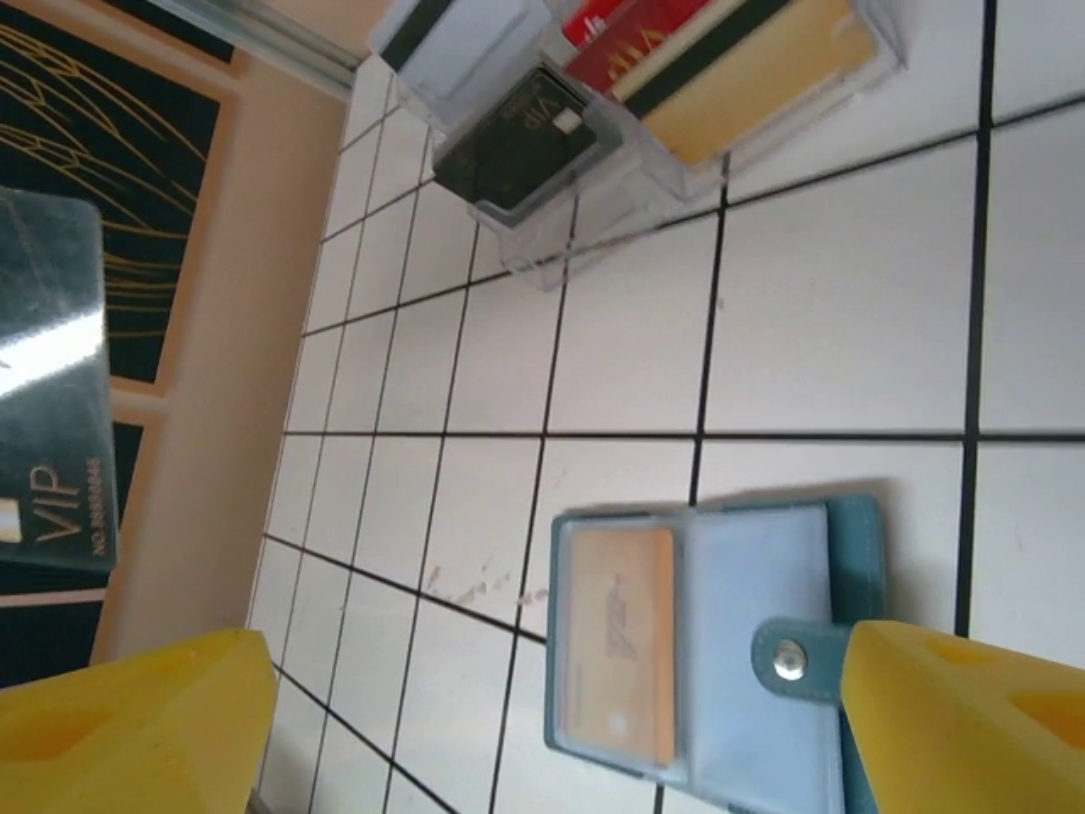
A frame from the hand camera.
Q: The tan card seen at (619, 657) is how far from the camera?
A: Somewhere near 267 millimetres.
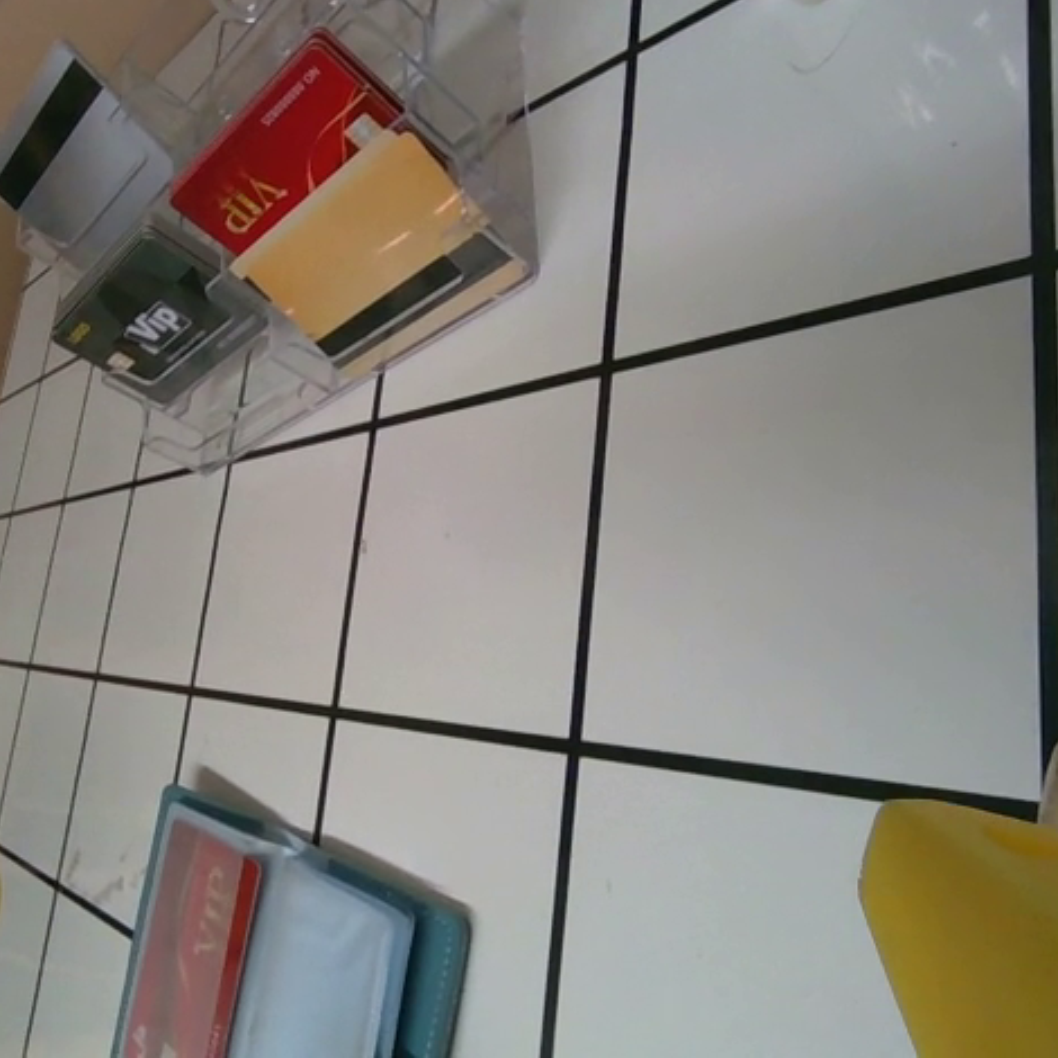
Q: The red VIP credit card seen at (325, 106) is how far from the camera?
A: Somewhere near 258 millimetres.
